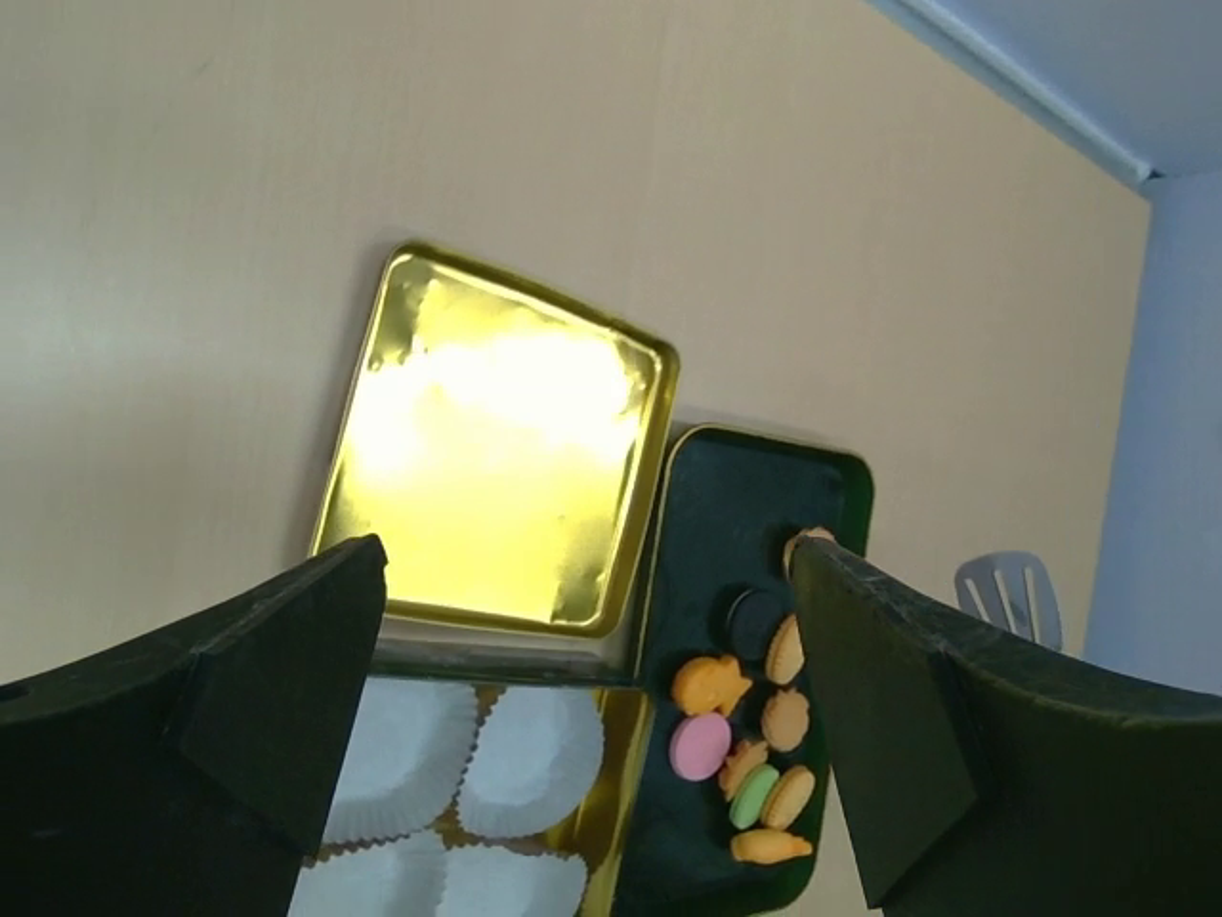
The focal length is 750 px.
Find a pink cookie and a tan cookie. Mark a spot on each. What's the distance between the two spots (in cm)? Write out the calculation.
Pink cookie: at (701, 736), depth ≈ 46.4 cm
Tan cookie: at (791, 793), depth ≈ 49.2 cm
Gap in the image plane ≈ 8.0 cm
Depth gap = 49.2 - 46.4 = 2.8 cm
Total distance = sqrt(gap in the image plane^2 + depth gap^2) = sqrt(8.0^2 + 2.8^2) = 8.5 cm
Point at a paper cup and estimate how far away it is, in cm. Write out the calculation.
Pixel: (537, 763)
Edges: (470, 763), (600, 763)
Span in the image = 600 - 470 = 130 px
Real span ≈ 7.0 cm
Distance from the camera = focal length * real span / span in the image = 750 * 7.0 / 130 = 40.4 cm
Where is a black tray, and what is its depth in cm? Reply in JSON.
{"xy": [739, 491], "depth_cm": 47.6}
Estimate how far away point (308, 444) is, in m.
0.336
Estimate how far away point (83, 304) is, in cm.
28.8
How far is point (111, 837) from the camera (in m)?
0.069
